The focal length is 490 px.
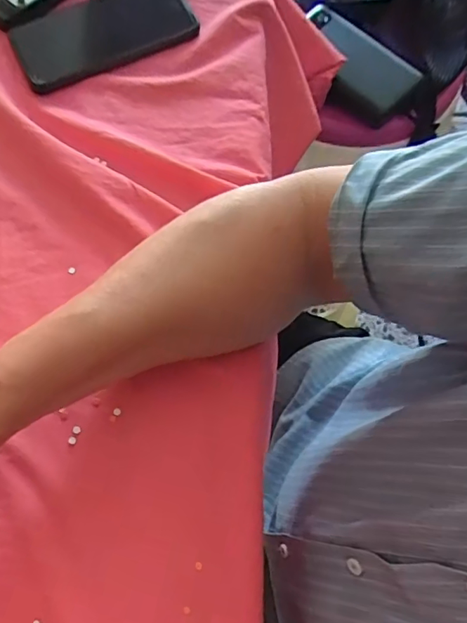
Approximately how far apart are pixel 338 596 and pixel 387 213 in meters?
0.248

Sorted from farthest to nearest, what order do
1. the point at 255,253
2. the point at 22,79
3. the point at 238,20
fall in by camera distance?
the point at 238,20
the point at 22,79
the point at 255,253

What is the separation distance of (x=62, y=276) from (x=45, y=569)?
0.218 metres

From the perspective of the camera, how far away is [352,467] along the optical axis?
1.154 feet

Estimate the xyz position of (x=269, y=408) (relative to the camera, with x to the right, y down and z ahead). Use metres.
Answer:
(0.025, 0.073, 0.361)

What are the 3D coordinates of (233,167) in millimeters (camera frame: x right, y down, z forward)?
(-3, -118, 434)

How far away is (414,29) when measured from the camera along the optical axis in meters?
0.791

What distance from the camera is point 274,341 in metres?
0.366

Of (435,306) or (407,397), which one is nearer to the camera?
(435,306)

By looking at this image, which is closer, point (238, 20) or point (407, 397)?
point (407, 397)

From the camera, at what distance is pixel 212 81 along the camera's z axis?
459mm

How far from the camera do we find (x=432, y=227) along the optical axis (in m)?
0.277

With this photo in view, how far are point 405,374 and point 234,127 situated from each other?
252 millimetres

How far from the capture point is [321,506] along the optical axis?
367 millimetres

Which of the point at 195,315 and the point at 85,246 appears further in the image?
the point at 85,246

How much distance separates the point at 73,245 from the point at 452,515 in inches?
12.36

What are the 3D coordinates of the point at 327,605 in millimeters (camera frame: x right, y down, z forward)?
(64, 204, 326)

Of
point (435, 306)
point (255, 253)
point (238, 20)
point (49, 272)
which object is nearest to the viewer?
point (435, 306)

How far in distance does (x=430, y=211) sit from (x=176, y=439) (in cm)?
20.5

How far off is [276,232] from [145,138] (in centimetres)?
18.2

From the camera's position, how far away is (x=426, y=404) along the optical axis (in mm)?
301

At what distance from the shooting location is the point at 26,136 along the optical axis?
40.4cm

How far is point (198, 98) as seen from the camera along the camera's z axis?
0.458 m
